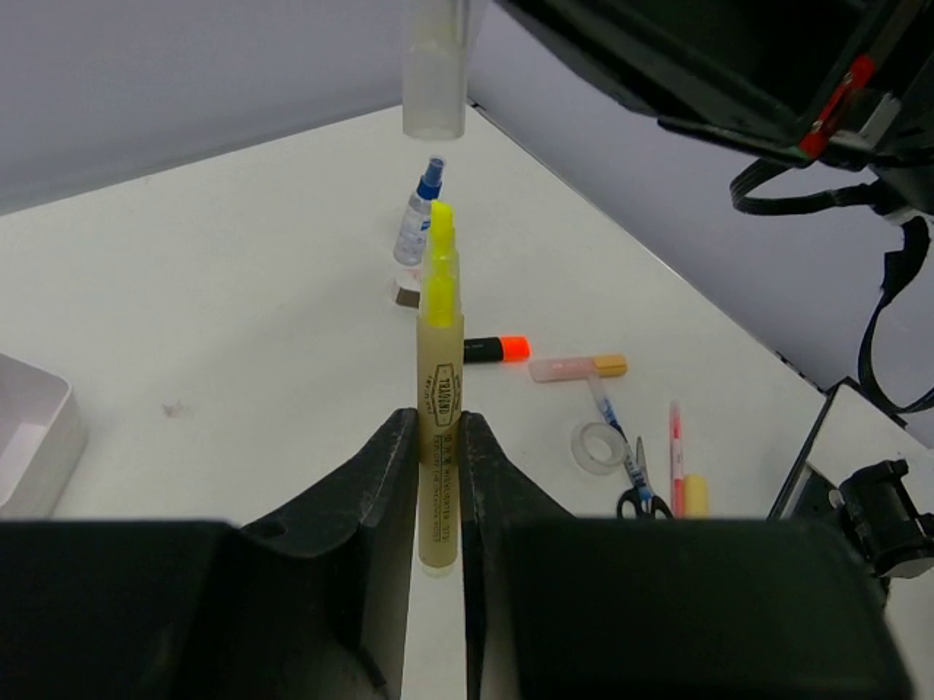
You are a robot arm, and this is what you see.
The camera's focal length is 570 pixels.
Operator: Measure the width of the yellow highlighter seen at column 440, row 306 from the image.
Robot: approximately 0.010 m
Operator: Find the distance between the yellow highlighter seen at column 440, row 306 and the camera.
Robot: approximately 0.124 m
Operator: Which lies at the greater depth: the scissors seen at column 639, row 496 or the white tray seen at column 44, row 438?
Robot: the scissors
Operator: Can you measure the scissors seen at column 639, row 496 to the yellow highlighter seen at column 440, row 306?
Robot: approximately 0.480 m
